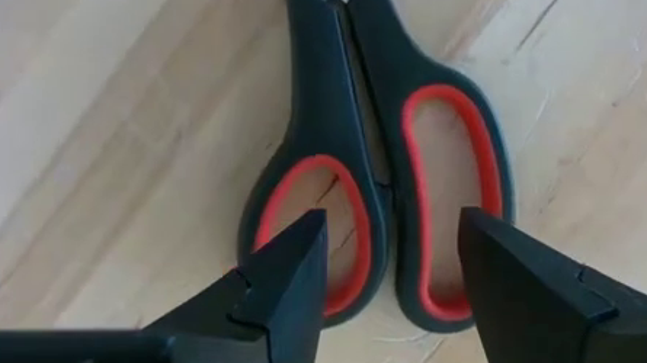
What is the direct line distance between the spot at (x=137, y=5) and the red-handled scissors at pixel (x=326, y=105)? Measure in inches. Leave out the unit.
2.2
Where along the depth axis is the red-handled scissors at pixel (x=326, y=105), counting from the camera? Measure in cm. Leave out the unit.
11.7
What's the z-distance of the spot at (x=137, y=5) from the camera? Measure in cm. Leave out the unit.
12.1
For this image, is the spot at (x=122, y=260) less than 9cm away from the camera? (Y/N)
N
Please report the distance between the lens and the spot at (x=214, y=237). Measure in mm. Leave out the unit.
129
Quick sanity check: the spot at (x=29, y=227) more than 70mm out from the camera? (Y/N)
Y
